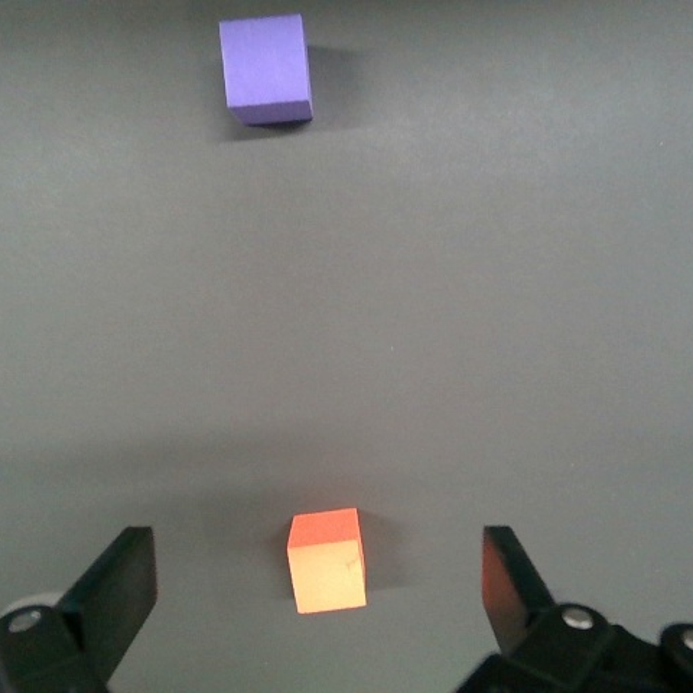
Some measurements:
In screen terms, is the orange block at x=328, y=562 up or down from the purple block at x=267, y=68? -> Down.
The gripper's maximum opening is 1 inch. Is the orange block at x=328, y=562 too wide to go between the fingers? -> Yes.
